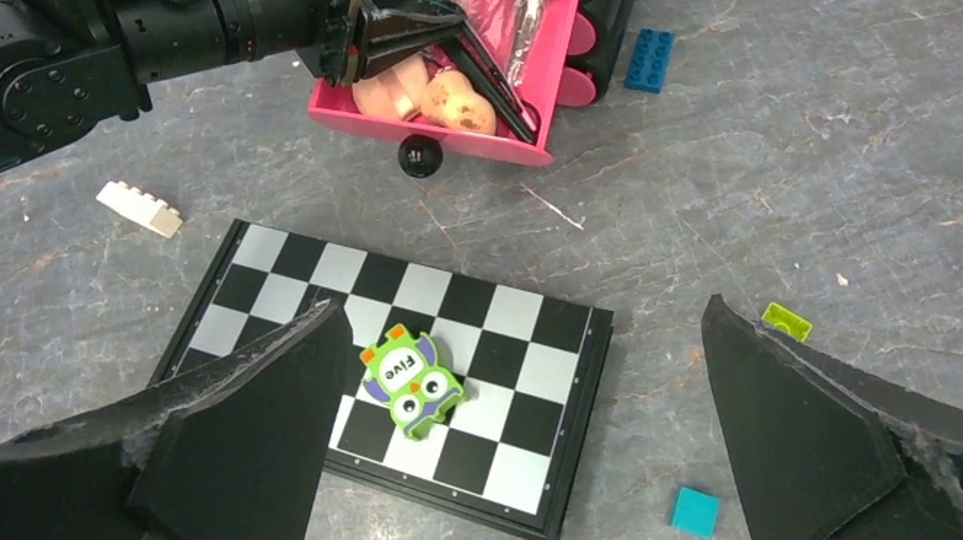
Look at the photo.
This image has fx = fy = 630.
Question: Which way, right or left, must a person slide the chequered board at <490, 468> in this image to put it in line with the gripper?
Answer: right

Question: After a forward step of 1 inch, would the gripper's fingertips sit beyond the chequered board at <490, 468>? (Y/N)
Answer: N

